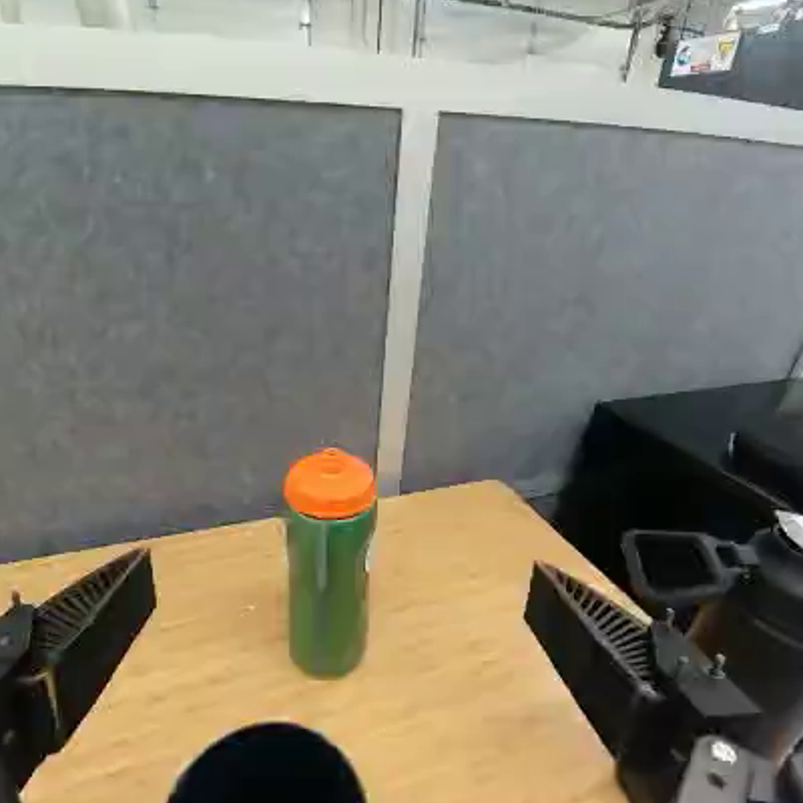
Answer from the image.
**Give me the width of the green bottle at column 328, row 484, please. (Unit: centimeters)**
6.0 cm

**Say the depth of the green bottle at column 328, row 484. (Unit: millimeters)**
343 mm

